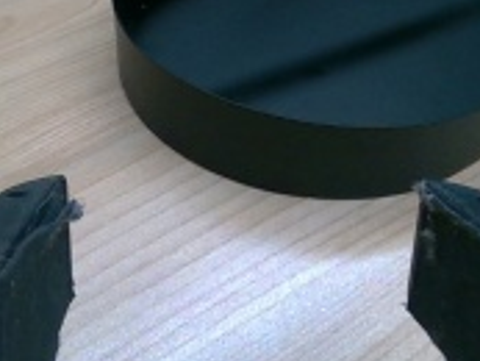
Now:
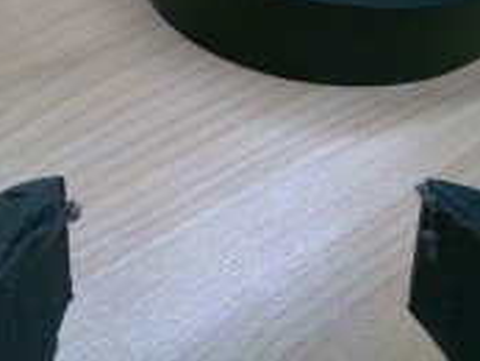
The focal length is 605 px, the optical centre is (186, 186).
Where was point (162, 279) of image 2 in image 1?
out of view
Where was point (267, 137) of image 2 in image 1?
[248, 259]
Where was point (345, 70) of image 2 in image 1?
[329, 184]
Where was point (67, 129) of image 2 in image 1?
hidden
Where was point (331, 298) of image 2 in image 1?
out of view
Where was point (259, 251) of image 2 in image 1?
out of view
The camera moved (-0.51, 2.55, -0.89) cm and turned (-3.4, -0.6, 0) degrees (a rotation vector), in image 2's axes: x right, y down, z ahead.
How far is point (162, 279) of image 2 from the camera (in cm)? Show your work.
Match in image 1: out of view, so can't triangulate
Estimated depth ≈ 15.2 cm
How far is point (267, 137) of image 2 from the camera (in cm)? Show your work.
Match in image 1: (248, 259)
Lens distortion: small
Corrected for the turn = (248, 259) rotated by (3.4, 0.6, 0) degrees = (254, 223)
Disparity in y = 223 - 137 = 86 px
Pixels from centre = 223 - 186 = 37 px
Depth = (focal length · move down - pixels from centre · move ahead) / disparity = (605 · 2.55 - 37 · (-0.89)) / 86 = (1542.75 - (-32.93)) / 86 = 1575.68 / 86 = 18.3 cm
